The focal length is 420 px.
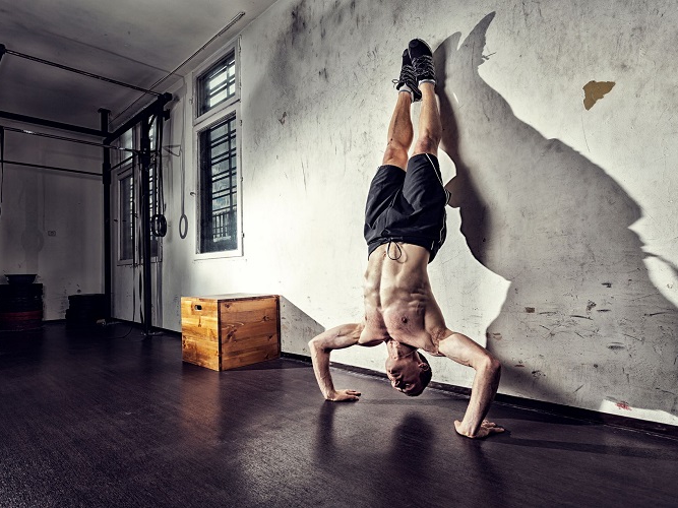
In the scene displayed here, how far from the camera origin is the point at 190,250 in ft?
17.5

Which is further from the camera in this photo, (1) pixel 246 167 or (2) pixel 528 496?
(1) pixel 246 167

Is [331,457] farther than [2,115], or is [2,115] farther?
[2,115]

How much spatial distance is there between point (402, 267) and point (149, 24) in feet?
13.5

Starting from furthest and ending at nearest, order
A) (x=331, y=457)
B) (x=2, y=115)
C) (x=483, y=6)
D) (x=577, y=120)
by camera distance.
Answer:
(x=2, y=115) → (x=483, y=6) → (x=577, y=120) → (x=331, y=457)

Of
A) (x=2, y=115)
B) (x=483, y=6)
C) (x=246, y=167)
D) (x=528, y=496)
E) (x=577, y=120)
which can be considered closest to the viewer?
(x=528, y=496)

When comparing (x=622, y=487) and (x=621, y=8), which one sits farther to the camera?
(x=621, y=8)

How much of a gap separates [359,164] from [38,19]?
390 cm

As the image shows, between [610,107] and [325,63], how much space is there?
232cm

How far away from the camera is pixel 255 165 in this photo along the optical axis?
4341mm

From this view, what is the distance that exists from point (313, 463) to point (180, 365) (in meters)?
2.37

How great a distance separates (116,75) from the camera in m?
5.72

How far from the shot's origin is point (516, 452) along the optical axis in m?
1.72

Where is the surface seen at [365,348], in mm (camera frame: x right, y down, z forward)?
(201, 714, 3134)

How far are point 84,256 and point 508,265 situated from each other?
24.7 ft

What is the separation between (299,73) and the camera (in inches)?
152

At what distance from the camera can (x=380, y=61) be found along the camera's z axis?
10.2 ft

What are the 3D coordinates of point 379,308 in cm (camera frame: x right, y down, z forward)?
(22, 30, 229)

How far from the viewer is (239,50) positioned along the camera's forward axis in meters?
4.65

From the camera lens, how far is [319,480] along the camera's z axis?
1546 mm

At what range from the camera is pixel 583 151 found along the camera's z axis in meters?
2.10

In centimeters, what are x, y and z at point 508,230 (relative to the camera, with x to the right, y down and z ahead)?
(98, -14, 237)

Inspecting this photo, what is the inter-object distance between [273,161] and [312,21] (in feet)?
4.21
